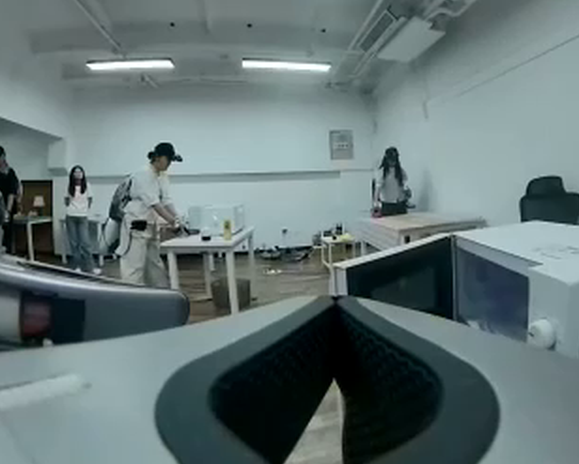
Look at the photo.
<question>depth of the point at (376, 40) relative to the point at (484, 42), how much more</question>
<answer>Approximately 70 centimeters.</answer>
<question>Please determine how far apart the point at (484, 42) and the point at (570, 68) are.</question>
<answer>Approximately 106 centimeters.</answer>
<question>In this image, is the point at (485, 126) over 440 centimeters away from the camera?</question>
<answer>No.</answer>
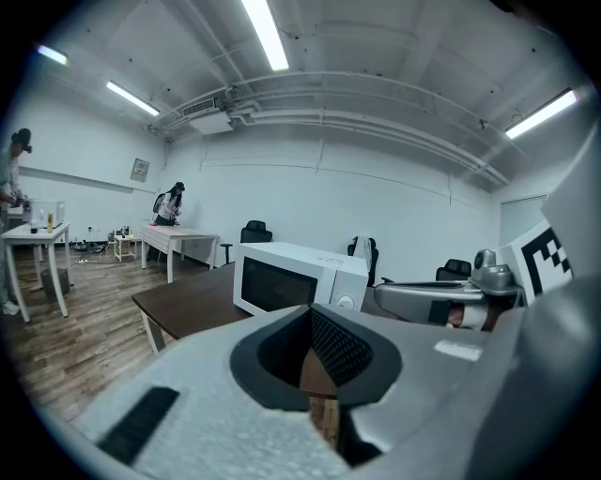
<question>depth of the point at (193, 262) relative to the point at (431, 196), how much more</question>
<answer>Approximately 68 centimeters.</answer>
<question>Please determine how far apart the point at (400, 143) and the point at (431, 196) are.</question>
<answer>Approximately 105 centimeters.</answer>
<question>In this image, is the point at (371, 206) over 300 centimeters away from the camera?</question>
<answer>No.</answer>
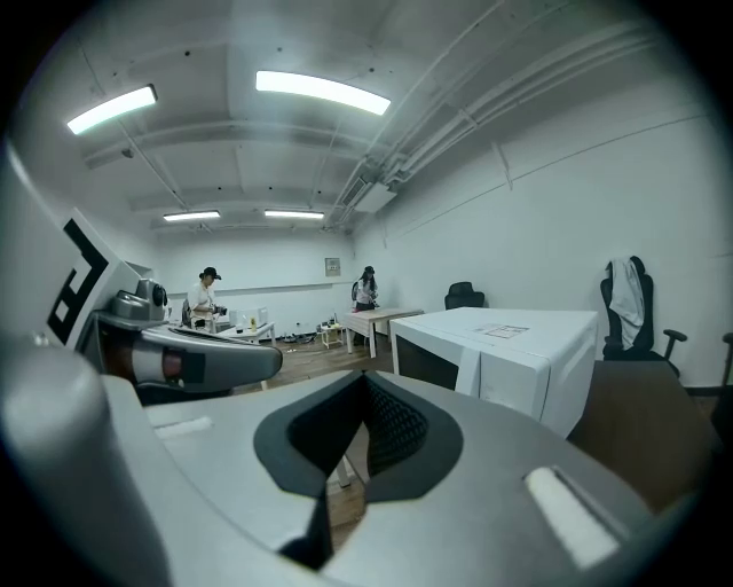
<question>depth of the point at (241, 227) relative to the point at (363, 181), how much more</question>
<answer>Approximately 121 centimeters.</answer>
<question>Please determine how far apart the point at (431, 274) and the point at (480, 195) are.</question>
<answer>Approximately 130 centimeters.</answer>
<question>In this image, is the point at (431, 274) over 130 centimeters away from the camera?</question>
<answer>Yes.</answer>
